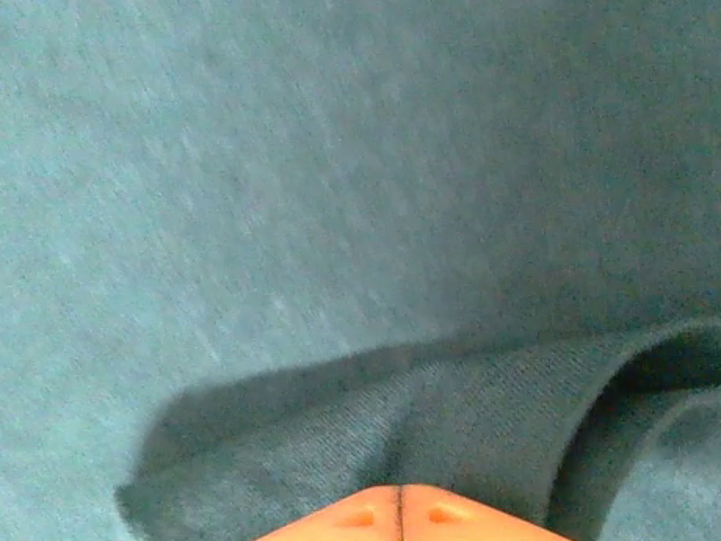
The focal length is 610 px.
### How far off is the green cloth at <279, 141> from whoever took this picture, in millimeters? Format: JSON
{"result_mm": 120}

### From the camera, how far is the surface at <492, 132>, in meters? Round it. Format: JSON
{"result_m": 0.10}

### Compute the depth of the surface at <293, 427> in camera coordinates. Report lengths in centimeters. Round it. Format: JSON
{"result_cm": 12}

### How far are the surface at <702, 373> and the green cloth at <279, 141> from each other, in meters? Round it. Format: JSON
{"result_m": 0.08}

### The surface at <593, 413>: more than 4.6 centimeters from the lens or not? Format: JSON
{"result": true}

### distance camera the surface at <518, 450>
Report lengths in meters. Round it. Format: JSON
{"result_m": 0.09}

